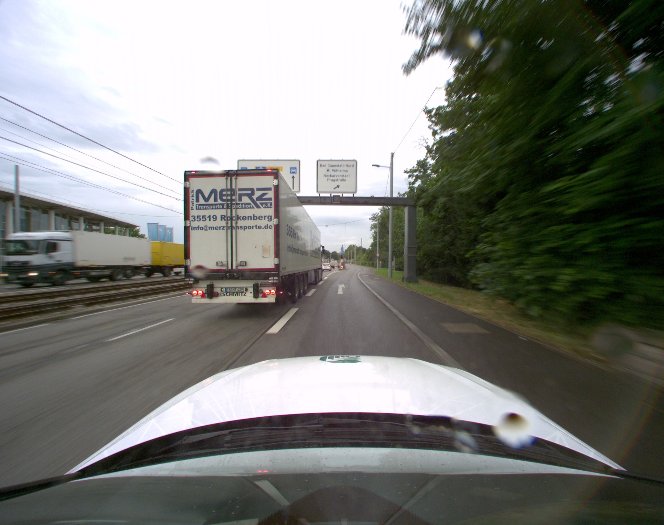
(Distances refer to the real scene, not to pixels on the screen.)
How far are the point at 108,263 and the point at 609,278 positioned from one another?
95.8 feet

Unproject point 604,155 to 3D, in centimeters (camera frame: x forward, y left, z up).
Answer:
(314, -338, 131)

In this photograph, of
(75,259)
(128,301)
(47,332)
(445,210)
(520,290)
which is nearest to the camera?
(520,290)

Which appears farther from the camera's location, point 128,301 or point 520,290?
point 128,301

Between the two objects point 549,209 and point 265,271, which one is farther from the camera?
point 265,271

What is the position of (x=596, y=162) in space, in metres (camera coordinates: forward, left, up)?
(3.19, -3.34, 1.25)

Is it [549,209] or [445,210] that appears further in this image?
[445,210]

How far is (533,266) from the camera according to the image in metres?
5.39

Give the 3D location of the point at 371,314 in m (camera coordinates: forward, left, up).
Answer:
(7.18, -1.01, -1.52)

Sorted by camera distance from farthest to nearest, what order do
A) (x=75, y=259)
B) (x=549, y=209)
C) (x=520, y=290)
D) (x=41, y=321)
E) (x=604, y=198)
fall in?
(x=75, y=259) > (x=41, y=321) > (x=520, y=290) > (x=549, y=209) > (x=604, y=198)

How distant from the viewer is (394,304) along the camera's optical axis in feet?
27.1

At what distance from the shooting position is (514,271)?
5.10m

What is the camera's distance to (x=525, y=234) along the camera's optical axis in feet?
17.8

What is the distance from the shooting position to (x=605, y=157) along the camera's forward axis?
3280mm

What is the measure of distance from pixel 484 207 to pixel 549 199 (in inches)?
235

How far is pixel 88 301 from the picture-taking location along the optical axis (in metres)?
10.1

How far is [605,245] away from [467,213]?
7.49 meters

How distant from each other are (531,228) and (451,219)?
9.48 m

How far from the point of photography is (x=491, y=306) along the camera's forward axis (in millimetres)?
7896

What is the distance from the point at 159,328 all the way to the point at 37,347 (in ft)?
6.18

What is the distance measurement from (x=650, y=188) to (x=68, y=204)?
158 ft

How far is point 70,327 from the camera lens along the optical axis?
20.3ft

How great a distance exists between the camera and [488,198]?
9.09m
